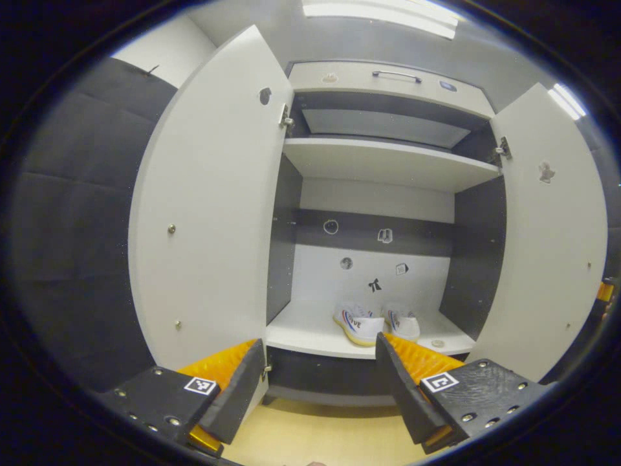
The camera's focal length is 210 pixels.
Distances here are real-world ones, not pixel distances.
How far is point <281, 193> away from point <185, 116>? -> My estimate is 13.4 inches.
Of point <250, 87> and point <177, 164>, is the latter farther from the camera? -> no
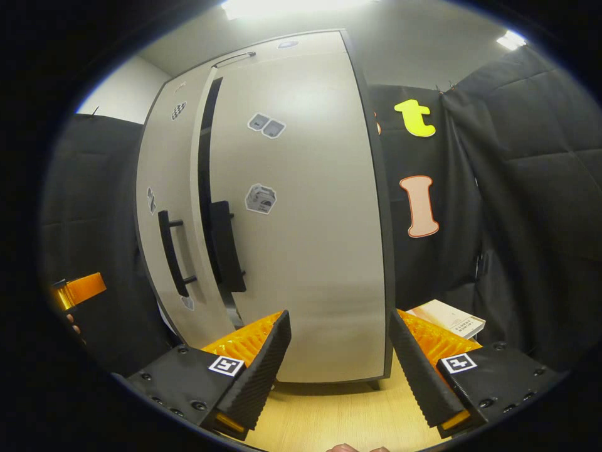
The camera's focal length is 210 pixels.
How far is point <353, 103> away from point <356, 273>? -> My estimate is 11.3 inches.
Of point <353, 103> and point <422, 344>, is the latter farther from the camera? -> no
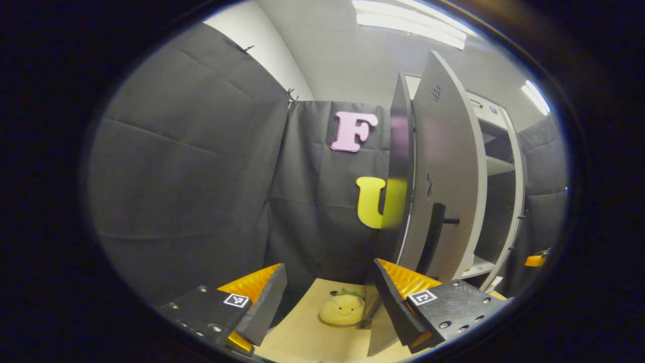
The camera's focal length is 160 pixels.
How far is point <329, 146> away from point <266, 71>? -> My estimate is 29.5 inches.
Of point <393, 244> and point <423, 181>, is the latter farther from the camera? -> no
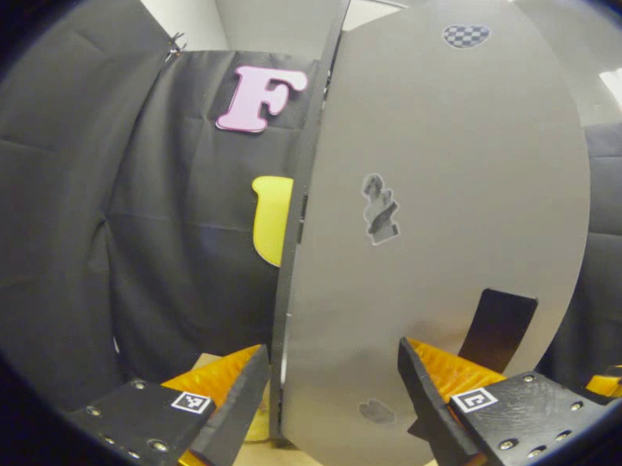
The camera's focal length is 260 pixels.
How far is point <292, 156> away from point <119, 297>? -> My estimate is 34.0 inches.
Of point <298, 289> and point <292, 156>, is the latter farther from the camera? -> yes
